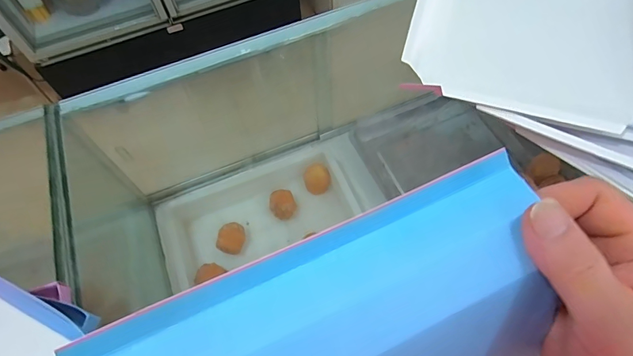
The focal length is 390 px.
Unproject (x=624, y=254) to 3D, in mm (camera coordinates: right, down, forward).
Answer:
(138, 34, 177)

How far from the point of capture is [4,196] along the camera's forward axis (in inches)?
23.97

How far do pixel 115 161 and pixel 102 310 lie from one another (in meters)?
0.276

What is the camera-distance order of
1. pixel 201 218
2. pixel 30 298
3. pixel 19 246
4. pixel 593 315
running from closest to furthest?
pixel 593 315 → pixel 30 298 → pixel 19 246 → pixel 201 218

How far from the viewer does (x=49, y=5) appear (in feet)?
5.237

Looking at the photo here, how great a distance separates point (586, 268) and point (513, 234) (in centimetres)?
3.0

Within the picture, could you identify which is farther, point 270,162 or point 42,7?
point 42,7

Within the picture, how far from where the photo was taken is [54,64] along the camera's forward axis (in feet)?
5.528

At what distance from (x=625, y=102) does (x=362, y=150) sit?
494 millimetres

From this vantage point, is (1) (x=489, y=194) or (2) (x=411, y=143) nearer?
(1) (x=489, y=194)

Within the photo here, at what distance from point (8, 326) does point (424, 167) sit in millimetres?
782

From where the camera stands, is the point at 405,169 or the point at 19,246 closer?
the point at 19,246

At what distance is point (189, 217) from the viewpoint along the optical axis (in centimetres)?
85.7

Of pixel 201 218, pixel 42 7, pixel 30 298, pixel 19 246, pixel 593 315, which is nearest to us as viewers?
pixel 593 315

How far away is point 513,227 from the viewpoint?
18.0cm

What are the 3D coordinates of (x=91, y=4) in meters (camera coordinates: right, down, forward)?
(-0.924, -0.711, 1.616)

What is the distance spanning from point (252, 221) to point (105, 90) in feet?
1.272

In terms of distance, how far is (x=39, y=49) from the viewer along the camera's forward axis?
5.347 feet

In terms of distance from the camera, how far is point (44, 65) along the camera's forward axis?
167.1 centimetres

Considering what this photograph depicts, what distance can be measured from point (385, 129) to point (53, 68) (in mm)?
1535

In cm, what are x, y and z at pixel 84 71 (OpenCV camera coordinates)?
(-102.8, -47.3, 174.5)

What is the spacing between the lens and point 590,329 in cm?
16.2

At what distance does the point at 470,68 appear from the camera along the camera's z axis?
1.953 ft
